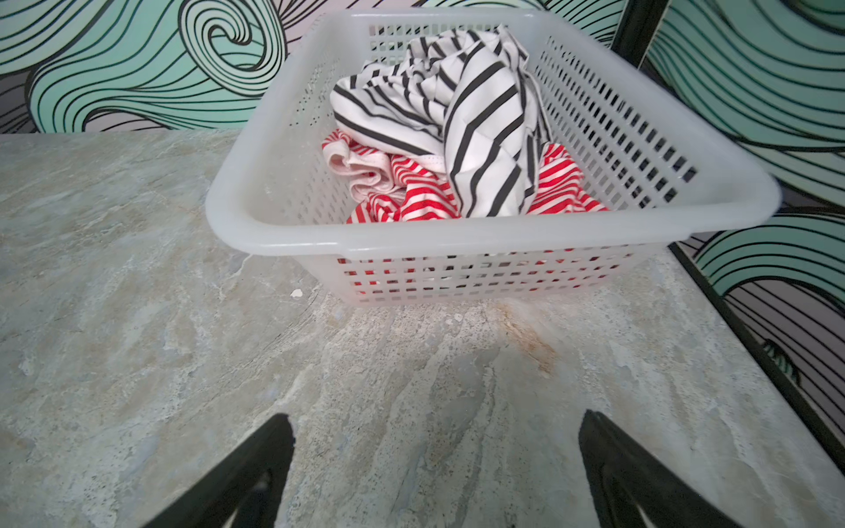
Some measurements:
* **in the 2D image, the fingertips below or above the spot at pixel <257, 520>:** Above.
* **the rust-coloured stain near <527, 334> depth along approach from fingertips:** 10 cm.
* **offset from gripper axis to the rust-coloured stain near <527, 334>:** 7 cm to the right; 5 cm down.
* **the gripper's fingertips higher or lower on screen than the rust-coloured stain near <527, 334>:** Lower.
